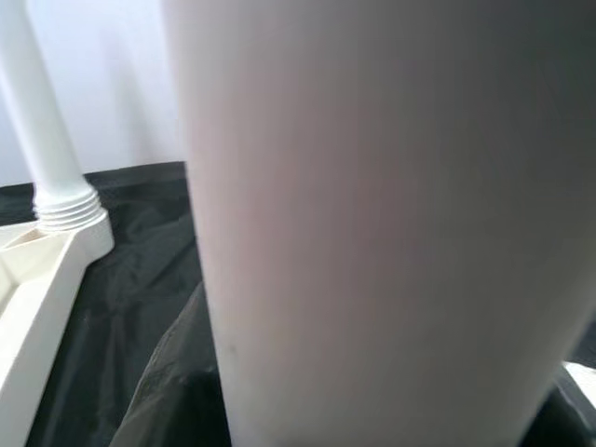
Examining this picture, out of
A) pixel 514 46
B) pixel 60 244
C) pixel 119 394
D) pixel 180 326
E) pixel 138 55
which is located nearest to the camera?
pixel 514 46

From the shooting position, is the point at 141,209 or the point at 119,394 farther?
the point at 141,209

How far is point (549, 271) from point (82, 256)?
366mm

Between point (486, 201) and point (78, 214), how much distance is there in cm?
36.1

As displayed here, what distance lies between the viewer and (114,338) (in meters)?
0.259

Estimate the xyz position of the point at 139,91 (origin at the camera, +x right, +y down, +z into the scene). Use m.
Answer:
(-0.188, -0.150, 0.444)

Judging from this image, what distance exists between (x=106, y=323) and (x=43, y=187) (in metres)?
0.134

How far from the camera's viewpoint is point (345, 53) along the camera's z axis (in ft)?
0.123

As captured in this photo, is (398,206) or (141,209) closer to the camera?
(398,206)

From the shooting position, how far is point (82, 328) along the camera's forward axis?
0.272m

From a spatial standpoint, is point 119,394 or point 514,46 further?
point 119,394

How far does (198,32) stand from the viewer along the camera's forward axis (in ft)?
0.138

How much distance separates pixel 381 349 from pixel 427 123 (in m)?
0.030

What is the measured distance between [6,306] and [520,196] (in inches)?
13.82

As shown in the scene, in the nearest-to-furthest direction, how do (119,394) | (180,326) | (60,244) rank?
(180,326)
(119,394)
(60,244)

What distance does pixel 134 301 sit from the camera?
11.56 inches

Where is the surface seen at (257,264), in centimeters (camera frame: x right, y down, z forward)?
(-0.5, 0.6, 4.9)

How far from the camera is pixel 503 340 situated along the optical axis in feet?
0.163

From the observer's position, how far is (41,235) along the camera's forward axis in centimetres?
33.6

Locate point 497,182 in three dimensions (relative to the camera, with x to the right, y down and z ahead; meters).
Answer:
(0.022, -0.004, 0.041)

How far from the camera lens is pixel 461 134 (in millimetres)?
39

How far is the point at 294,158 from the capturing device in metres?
0.042
